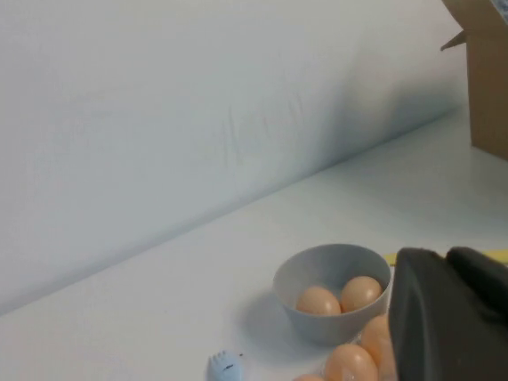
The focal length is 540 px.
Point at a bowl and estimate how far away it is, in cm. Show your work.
Pixel: (304, 270)
Edges: (287, 317), (386, 263)
Apparent size = √((386 − 287)² + (317 − 263)²) = 113 px
Actual size ≈ 11.5 cm
Depth = focal length × actual size / apparent size = 540 × 11.5 / 113 = 55.0 cm
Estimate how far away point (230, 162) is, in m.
0.792
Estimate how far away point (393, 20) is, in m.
0.863
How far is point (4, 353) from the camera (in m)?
0.636
